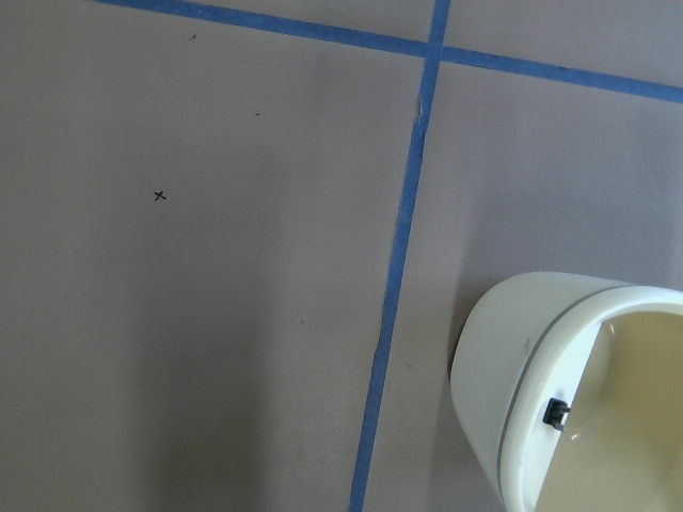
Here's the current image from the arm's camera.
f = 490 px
From the lens, the spot at <663, 38> is about 33.5 centimetres away.
From the lens, the spot at <100, 412> is about 33.9 centimetres away.
From the lens, the spot at <486, 225> is about 33.9 centimetres away.
From the lens, the spot at <620, 350> is about 33.5 centimetres away.
From the lens, the spot at <477, 363> is about 28.0 centimetres away.
From the lens, the spot at <539, 268> is about 34.2 centimetres away.
The camera's distance to the spot at <105, 438> comes out to 34.0 centimetres.
The real-world distance between the spot at <486, 225> and the spot at <100, 412> is approximately 29.4 centimetres.
